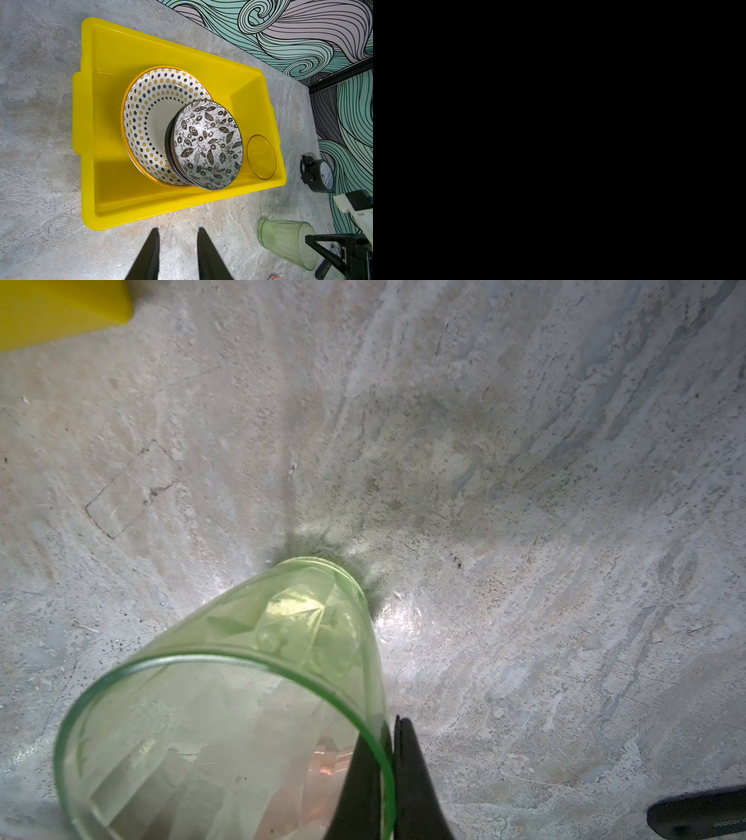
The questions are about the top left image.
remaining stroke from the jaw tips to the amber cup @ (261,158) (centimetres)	24.6
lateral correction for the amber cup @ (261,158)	right
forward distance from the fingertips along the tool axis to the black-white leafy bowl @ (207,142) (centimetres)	17.7
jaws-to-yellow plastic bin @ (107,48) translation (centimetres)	10.4 left, then 10.2 up, then 21.3 forward
